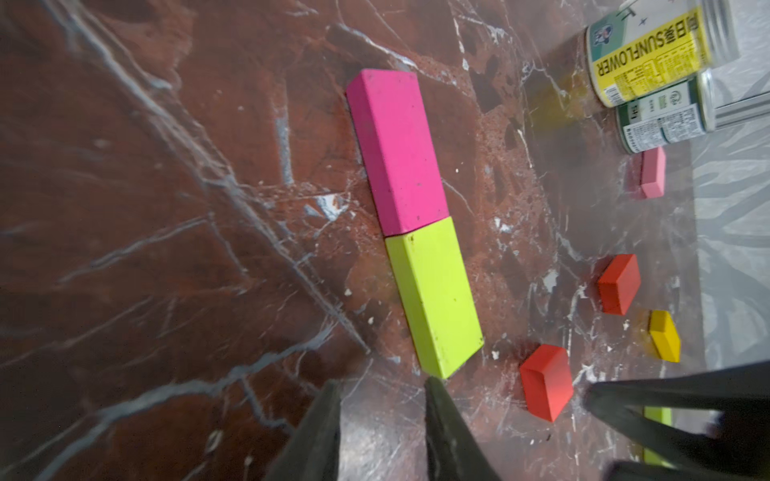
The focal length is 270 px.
The breadth of the magenta block at x=383, y=92 is about 3.1 cm.
Taking its longest dimension, the yellow block at x=426, y=259 measures about 5.9 cm.
For the yellow block at x=426, y=259, the width is 3.2 cm.
Comparing the red block at x=546, y=378 with the magenta block at x=383, y=92, the nearer to the camera is the magenta block.
The estimated depth of the yellow block at x=426, y=259 from the camera is 11.1 cm.
